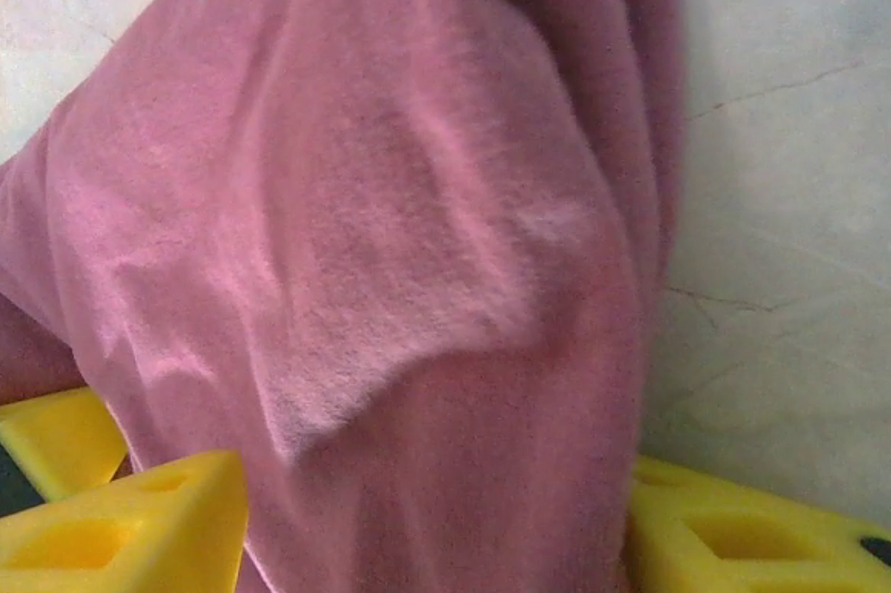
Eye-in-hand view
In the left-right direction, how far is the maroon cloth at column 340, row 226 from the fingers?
left: 9 millimeters

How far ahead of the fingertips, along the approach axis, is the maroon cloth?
10 millimeters

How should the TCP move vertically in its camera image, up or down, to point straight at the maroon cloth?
up

